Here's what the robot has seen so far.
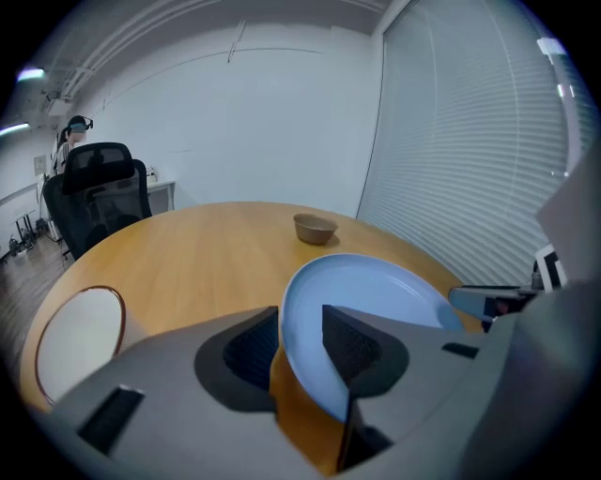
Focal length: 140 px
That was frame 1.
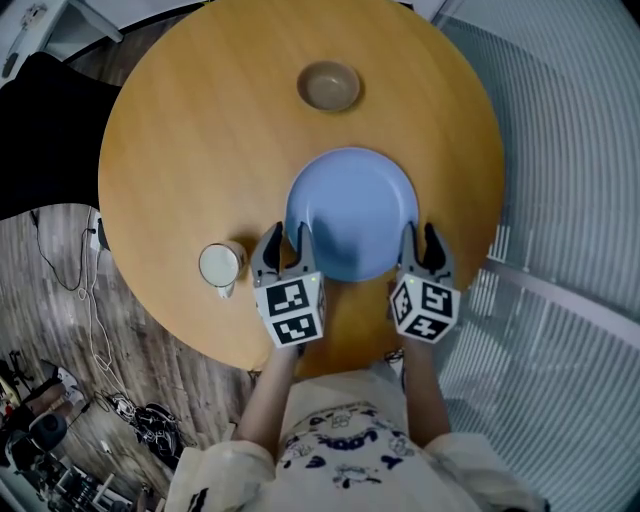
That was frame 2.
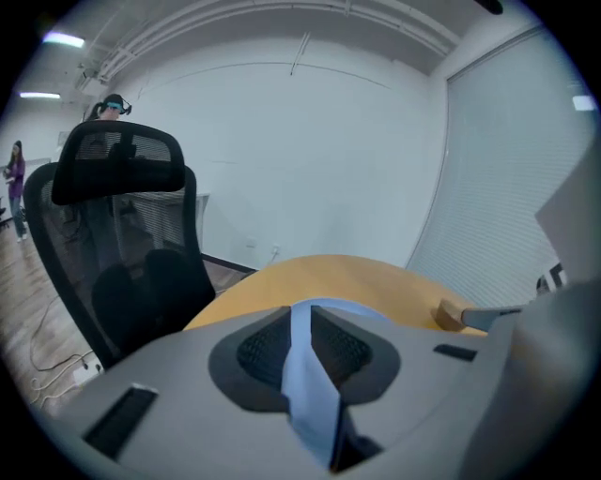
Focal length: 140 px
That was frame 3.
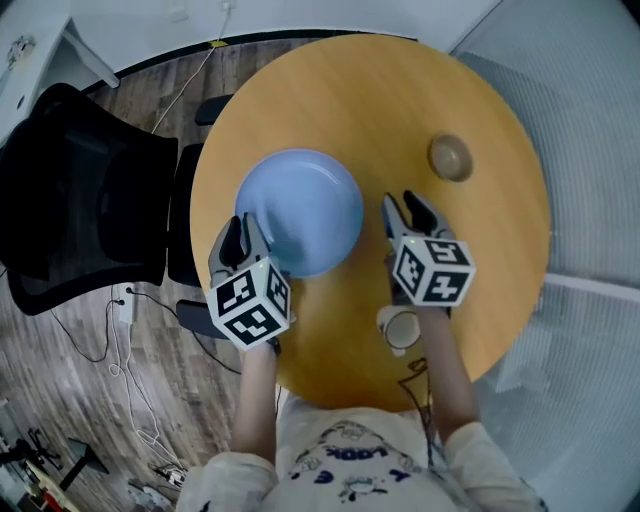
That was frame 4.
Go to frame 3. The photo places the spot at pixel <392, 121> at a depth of 85.5 centimetres.
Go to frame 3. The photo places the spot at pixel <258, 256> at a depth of 134.0 centimetres.
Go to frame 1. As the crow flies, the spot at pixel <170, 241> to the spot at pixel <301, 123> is 126.6 centimetres.
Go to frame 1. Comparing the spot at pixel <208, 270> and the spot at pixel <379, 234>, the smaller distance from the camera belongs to the spot at pixel <208, 270>.
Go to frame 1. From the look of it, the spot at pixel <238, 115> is 93.2 centimetres from the camera.
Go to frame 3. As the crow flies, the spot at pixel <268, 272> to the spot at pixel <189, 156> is 156.0 centimetres.
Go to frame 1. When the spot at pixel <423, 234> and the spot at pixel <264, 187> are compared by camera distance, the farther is the spot at pixel <264, 187>.
